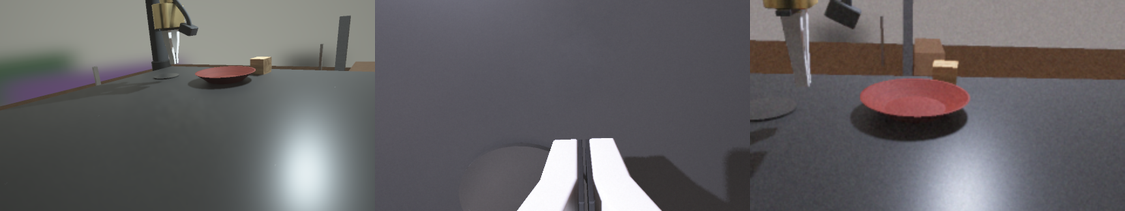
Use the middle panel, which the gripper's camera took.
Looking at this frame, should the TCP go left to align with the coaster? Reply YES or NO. YES.
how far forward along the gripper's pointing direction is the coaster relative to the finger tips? 0.047 metres.
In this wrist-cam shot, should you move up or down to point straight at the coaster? Down.
